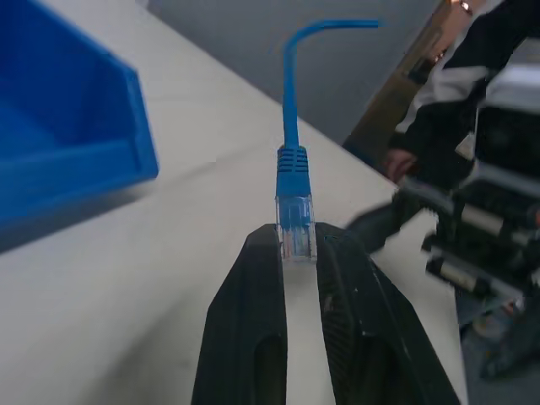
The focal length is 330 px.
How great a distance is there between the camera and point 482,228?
174mm

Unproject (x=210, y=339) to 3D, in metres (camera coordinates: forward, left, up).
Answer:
(0.060, 0.011, -0.025)

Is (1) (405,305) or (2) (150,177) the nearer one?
(1) (405,305)

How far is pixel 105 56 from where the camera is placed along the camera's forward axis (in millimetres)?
199

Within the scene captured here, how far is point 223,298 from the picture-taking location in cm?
6.7

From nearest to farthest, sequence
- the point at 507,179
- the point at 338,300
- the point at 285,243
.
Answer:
the point at 338,300
the point at 285,243
the point at 507,179

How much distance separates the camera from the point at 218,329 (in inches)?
2.42

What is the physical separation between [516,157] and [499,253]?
0.172ft

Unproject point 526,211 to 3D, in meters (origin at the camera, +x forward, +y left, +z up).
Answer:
(0.159, -0.124, -0.004)

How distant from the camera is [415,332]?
6.3cm

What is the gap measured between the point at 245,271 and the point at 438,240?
0.539 feet

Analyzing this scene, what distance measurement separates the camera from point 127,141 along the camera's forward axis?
194mm

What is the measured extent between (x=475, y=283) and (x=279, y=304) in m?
0.164

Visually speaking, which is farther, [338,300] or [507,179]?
[507,179]

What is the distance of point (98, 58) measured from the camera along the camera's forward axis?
200mm

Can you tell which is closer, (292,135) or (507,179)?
(292,135)

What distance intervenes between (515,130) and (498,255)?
66 mm

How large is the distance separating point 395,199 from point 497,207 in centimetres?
6.7

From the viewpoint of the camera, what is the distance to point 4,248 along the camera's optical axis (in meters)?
0.155

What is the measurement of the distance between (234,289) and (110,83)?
0.601ft

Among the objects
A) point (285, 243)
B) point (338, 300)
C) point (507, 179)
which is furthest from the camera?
point (507, 179)

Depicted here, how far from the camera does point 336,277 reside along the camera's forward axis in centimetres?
6.9

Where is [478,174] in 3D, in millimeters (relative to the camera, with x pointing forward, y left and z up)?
(167, -106, 15)
